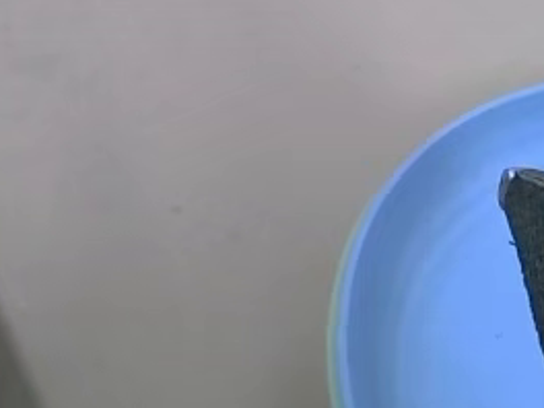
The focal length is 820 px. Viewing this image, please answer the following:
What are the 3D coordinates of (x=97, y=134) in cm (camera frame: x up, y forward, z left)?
(2.1, 24.2, 5.3)

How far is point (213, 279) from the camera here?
0.698ft

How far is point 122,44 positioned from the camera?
10.46 inches

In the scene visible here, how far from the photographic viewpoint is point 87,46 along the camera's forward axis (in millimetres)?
264

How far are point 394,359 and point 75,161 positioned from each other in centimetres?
10.5

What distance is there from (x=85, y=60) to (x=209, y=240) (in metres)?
0.081

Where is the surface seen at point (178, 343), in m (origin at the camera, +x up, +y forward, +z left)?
(-0.034, 0.200, 0.023)

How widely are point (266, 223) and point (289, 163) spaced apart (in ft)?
0.076

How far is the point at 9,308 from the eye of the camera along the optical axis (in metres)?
0.202

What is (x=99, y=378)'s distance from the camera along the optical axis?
193 millimetres

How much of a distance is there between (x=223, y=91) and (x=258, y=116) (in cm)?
1.5

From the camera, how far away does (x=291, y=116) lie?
25.1 cm

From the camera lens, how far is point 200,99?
0.830 ft

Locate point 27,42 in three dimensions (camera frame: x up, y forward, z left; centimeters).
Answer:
(5.4, 26.3, 8.2)

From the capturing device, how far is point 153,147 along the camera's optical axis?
0.240 m

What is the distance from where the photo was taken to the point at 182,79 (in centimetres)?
25.8
